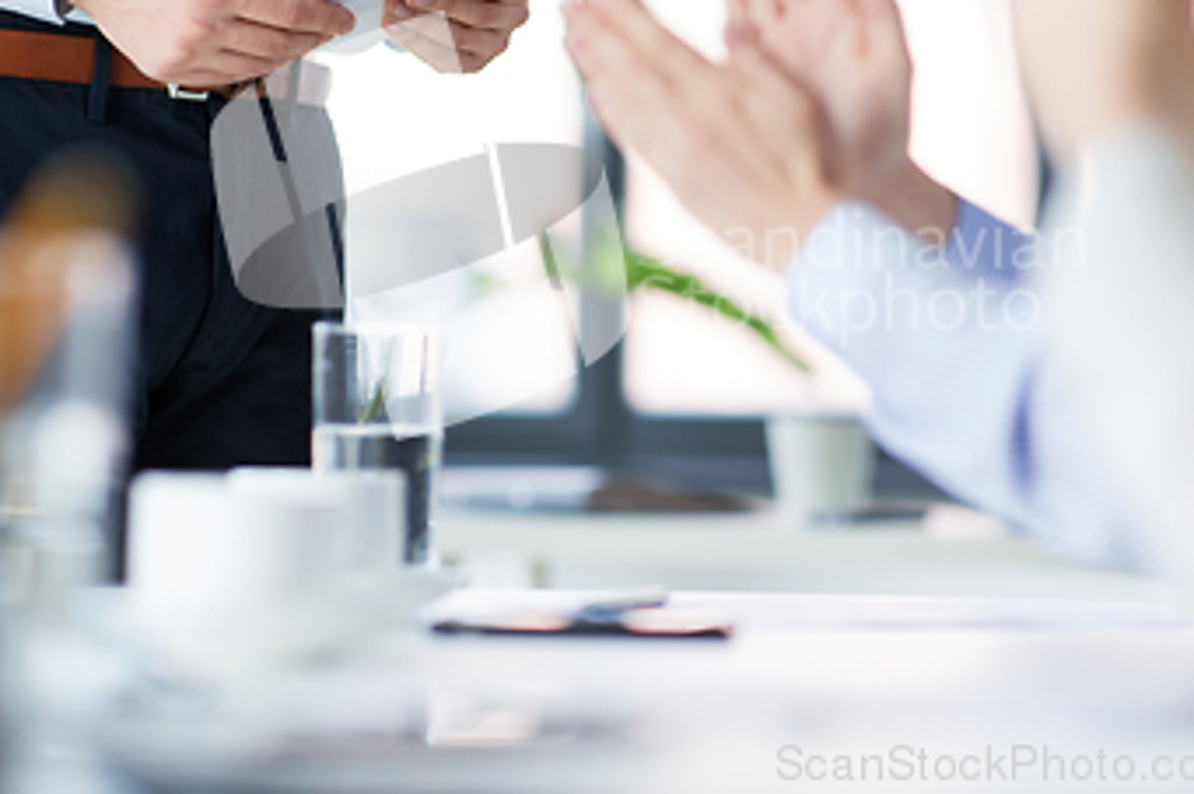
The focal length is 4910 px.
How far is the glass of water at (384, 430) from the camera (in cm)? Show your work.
Edges: (410, 325), (410, 564)
Real size ≈ 14.4 cm
Apparent size = 564 − 325 = 239 px
Depth = focal length × real size / apparent size = 4910 × 14.4 / 239 = 295.8 cm
